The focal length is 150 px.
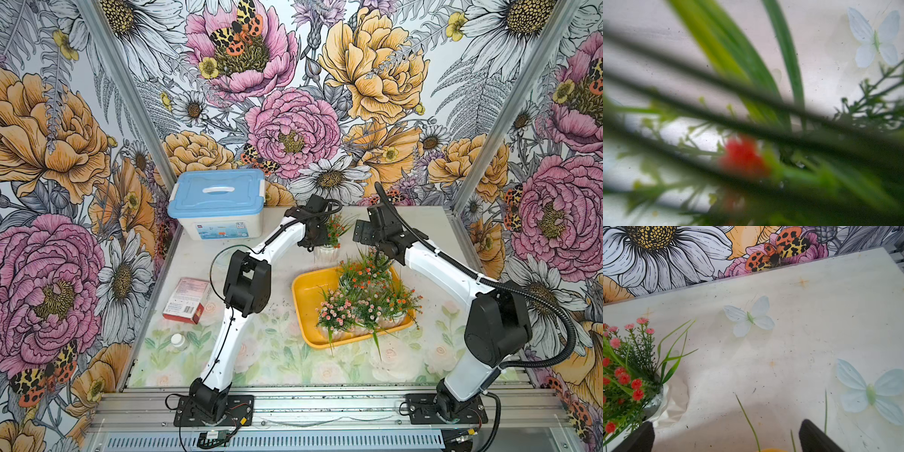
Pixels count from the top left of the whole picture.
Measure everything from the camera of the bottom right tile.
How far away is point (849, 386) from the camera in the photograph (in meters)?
0.291

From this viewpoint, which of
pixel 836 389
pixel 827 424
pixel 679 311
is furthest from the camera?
pixel 679 311

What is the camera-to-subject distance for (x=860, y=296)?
0.366 m

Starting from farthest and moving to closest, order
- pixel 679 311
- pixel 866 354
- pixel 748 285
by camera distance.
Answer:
pixel 748 285, pixel 679 311, pixel 866 354

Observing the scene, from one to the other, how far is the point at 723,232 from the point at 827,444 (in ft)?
1.134

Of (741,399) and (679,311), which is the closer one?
(741,399)

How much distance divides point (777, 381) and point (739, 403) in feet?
0.261

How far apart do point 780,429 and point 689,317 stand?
279 mm

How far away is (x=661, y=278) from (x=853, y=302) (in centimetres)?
43.6

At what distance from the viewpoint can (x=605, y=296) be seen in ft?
1.106

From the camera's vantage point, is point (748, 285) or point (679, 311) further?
point (748, 285)

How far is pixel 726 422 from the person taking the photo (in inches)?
10.13

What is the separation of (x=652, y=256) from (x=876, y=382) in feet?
1.583

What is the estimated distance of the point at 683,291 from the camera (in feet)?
1.174

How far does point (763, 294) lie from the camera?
0.357 m

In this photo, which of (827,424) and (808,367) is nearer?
(827,424)

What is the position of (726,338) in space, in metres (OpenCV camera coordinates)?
(-0.061, 0.001, 0.319)

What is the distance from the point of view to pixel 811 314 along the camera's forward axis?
0.347 metres

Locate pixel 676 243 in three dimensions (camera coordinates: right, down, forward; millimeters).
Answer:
(-160, -184, 290)

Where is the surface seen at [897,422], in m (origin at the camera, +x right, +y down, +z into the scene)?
(0.212, 0.118, 0.274)

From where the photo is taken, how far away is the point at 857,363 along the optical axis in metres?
0.308

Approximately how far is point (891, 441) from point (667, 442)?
35.1cm

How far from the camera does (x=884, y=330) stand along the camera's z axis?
0.336 metres
